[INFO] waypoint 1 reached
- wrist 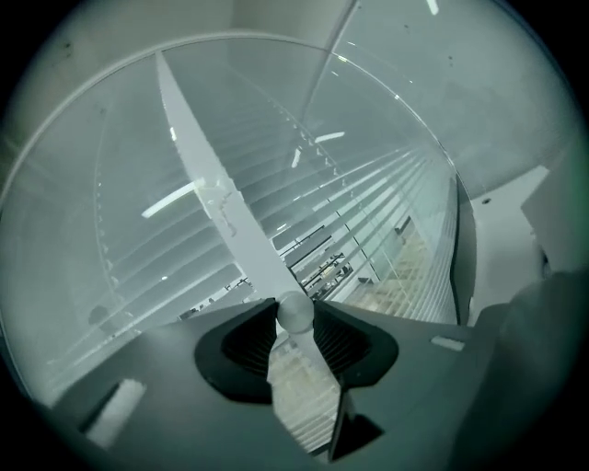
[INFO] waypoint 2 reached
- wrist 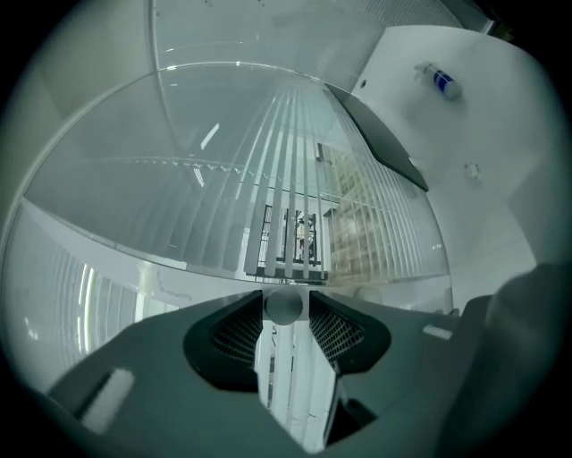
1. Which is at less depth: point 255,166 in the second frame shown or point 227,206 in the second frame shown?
Checking point 255,166 in the second frame shown against point 227,206 in the second frame shown, the one with less depth is point 227,206 in the second frame shown.
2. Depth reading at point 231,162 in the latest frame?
The camera is separated from point 231,162 in the latest frame by 19.6 cm.
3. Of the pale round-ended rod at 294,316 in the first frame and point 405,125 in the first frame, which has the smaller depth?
Comparing how far the pale round-ended rod at 294,316 in the first frame and point 405,125 in the first frame are from the camera, the nearer is the pale round-ended rod at 294,316 in the first frame.
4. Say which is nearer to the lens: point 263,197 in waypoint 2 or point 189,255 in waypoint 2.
Comparing point 263,197 in waypoint 2 and point 189,255 in waypoint 2, the smaller distance from the camera belongs to point 189,255 in waypoint 2.
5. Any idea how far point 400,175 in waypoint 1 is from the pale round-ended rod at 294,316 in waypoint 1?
Between point 400,175 in waypoint 1 and the pale round-ended rod at 294,316 in waypoint 1, the distance is 36.0 cm.
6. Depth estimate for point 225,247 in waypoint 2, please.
From where the picture was taken, point 225,247 in waypoint 2 is about 14.3 cm away.
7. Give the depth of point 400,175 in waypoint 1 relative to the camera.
As far as I can tell, point 400,175 in waypoint 1 is 26.7 cm from the camera.
